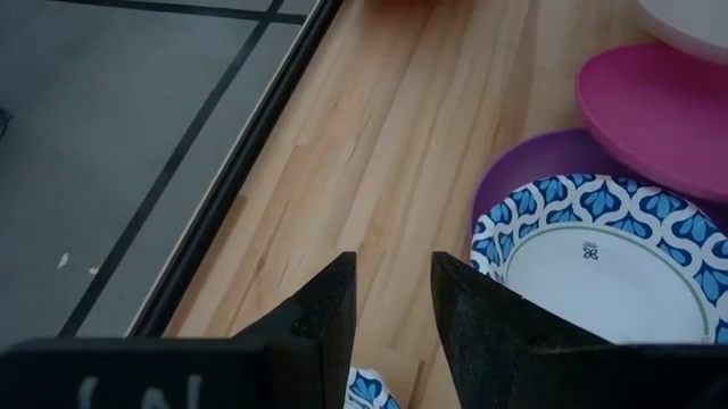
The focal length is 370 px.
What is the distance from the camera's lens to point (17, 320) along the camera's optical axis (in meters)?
1.401

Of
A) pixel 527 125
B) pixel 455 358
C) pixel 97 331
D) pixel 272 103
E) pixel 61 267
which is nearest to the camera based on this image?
pixel 455 358

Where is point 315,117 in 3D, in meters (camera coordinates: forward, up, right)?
(0.436, 0.108, -0.060)

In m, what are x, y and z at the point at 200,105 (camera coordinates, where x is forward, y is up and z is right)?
(1.776, 0.502, -0.804)

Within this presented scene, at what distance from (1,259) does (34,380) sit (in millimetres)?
2160

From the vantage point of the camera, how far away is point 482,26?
0.447 metres

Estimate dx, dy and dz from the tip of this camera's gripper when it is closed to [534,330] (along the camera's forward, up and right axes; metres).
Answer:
(-0.048, -0.002, 0.018)

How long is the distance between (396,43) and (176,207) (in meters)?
1.355

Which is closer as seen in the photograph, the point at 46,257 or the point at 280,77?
the point at 280,77

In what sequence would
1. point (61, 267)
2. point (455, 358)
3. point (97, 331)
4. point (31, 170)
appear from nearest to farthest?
point (455, 358) < point (97, 331) < point (61, 267) < point (31, 170)

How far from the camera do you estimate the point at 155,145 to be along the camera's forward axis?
1706 mm

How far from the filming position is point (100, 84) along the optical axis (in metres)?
1.993

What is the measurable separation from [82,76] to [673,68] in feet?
8.642

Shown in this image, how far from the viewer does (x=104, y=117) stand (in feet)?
6.116

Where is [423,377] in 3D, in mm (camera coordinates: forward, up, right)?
(294, -136, 46)

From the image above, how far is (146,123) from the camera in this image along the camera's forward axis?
5.874 ft

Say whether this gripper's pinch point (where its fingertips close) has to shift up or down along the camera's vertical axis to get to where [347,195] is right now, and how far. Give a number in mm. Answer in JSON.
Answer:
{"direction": "up", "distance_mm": 32}

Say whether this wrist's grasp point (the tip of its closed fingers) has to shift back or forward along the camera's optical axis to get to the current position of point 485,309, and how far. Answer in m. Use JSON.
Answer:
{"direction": "back", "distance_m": 0.039}

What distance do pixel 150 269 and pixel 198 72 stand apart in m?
1.066

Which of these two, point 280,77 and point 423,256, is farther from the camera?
point 280,77

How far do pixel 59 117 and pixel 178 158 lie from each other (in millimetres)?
869

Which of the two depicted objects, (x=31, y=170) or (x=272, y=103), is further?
(x=31, y=170)

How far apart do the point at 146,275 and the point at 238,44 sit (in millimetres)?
1260

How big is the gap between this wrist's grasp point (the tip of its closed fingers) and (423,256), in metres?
0.233

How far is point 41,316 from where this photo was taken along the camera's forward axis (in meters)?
1.393

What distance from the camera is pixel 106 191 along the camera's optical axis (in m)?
1.633

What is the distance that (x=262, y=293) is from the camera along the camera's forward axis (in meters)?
0.352
